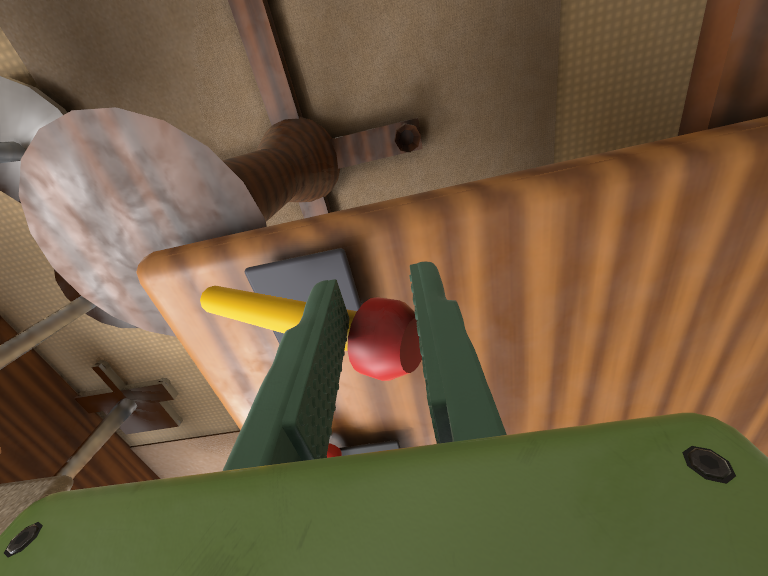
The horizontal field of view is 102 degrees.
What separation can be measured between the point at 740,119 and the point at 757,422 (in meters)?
0.37

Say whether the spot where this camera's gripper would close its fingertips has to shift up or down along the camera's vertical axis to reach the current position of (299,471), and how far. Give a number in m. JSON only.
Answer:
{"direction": "down", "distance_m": 0.032}

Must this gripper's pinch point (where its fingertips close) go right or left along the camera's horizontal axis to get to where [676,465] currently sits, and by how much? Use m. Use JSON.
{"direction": "right", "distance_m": 0.037}

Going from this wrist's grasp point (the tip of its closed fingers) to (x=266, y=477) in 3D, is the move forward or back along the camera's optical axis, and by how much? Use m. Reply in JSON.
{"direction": "back", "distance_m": 0.099}

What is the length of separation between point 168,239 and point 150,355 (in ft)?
4.34

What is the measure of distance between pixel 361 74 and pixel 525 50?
0.44 metres

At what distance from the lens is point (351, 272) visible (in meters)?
0.27

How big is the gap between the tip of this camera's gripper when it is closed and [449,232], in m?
0.14

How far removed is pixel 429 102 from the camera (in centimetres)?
87.3

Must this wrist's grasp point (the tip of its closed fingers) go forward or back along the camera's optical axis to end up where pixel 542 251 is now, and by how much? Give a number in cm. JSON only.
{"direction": "forward", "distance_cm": 13.2}

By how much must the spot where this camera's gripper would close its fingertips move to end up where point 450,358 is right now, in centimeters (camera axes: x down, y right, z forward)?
(2.2, 1.9, -7.0)

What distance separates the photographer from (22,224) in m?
1.06

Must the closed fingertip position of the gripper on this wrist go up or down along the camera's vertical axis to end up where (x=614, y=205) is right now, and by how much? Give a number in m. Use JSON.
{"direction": "up", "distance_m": 0.064}

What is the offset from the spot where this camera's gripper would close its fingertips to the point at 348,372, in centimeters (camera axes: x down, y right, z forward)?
(10.0, -3.8, 20.4)

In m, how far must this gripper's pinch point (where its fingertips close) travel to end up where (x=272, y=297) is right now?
0.07

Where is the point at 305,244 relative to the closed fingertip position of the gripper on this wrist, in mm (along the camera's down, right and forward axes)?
(-35, -68, 131)

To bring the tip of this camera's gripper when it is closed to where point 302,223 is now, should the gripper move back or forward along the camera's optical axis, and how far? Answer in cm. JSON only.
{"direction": "forward", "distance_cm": 13.7}

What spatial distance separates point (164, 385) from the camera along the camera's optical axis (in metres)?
1.39

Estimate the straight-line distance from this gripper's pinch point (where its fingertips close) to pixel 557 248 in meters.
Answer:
0.21

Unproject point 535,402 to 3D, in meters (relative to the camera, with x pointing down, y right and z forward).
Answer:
(0.138, 0.183, 0.373)
